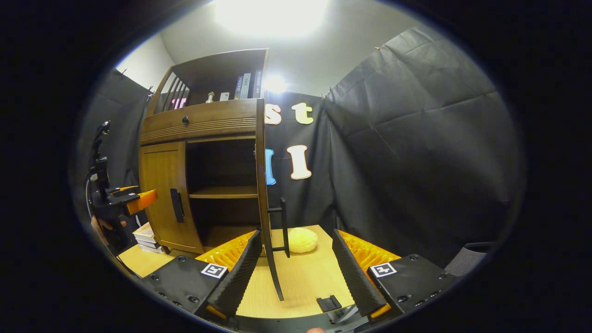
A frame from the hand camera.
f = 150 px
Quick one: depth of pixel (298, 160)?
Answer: About 50.1 inches.
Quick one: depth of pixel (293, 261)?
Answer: About 22.9 inches.
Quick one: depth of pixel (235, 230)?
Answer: About 29.2 inches.
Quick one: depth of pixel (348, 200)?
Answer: About 40.2 inches.
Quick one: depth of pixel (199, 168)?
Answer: About 29.3 inches.
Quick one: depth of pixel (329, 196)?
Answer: About 50.4 inches.
